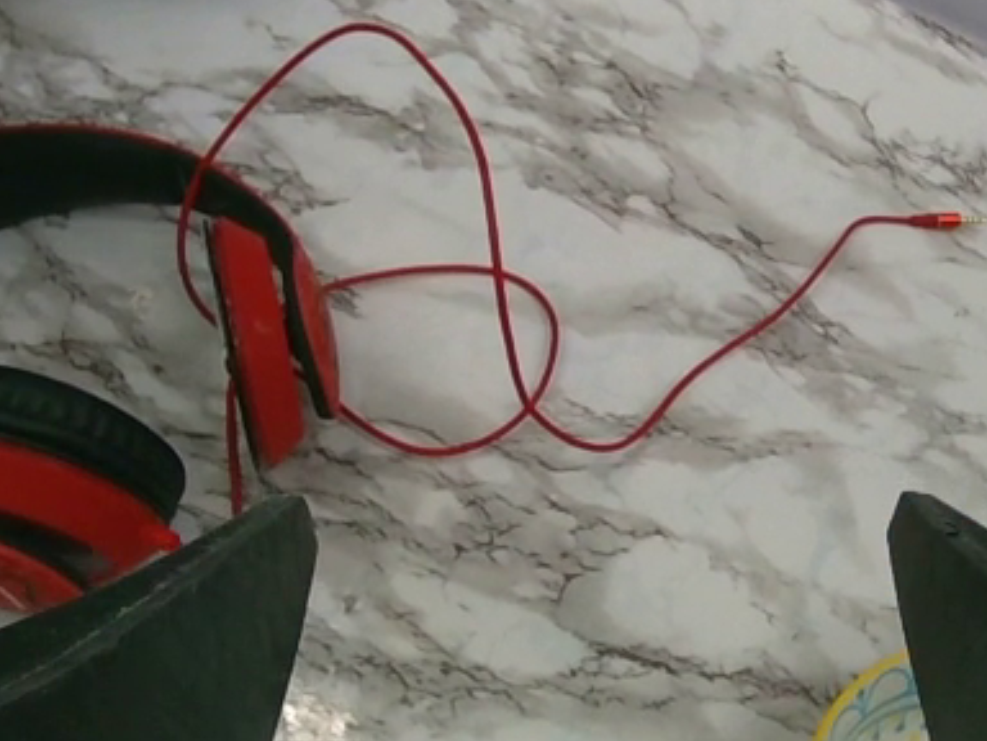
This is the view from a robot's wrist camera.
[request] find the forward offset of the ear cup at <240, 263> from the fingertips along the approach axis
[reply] 15.3 centimetres
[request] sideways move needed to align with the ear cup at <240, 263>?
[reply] left by 11.8 centimetres
